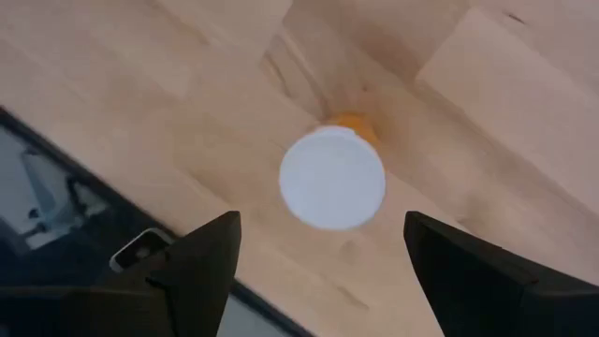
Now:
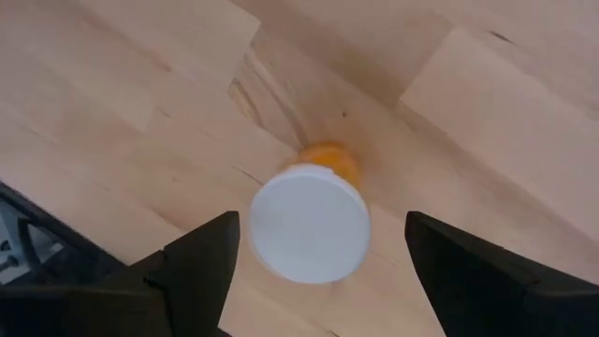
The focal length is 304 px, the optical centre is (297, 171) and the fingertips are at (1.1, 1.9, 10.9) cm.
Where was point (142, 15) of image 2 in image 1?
out of view
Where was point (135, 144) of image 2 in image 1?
[174, 113]
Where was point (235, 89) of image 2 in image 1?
[266, 61]
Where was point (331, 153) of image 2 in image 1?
[353, 119]
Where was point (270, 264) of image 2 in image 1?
[298, 211]
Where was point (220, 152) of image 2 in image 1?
[251, 121]
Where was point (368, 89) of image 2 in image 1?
[388, 65]
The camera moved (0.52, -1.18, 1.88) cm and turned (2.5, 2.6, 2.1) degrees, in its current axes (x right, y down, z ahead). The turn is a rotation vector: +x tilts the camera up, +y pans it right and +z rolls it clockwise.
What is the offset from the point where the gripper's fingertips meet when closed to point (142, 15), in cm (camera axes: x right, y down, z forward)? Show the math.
In image 1: out of view, so can't triangulate
Depth ≈ 16.4 cm
Right of the camera = (x - centre x) * depth / focal length = (142 - 297) * 16.4 / 304 = -8.4 cm
Down from the camera = (y - centre y) * depth / focal length = (15 - 171) * 16.4 / 304 = -8.4 cm
Offset = (right, down, depth) - fingertips = (-8.4, -8.4, 16.4) - (1.1, 1.9, 10.9) = (-9.5, -10.3, 5.5) cm
Between the fingers? no
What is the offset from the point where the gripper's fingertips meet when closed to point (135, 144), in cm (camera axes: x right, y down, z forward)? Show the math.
In image 1: (174, 113)
Lens distortion: small
Without the rotation = (174, 113) rotated by (-2.5, -2.6, -2.1) degrees = (157, 130)
Shift in x = 157 - 135 = 22 px
Pixels from centre = 157 - 297 = -140 px
Depth = (focal length * move right - pixels from centre * move ahead) / shift = (304 * 0.52 - (-140) * 1.88) / 22 = (158.08 - (-263.2)) / 22 = 421.28 / 22 = 19.1 cm
Right of the camera = (x - centre x) * depth / focal length = (135 - 297) * 19.1 / 304 = -10.2 cm
Down from the camera = (y - centre y) * depth / focal length = (144 - 171) * 19.1 / 304 = -1.7 cm
Offset = (right, down, depth) - fingertips = (-10.2, -1.7, 19.1) - (1.1, 1.9, 10.9) = (-11.3, -3.6, 8.2) cm
Between the fingers? no
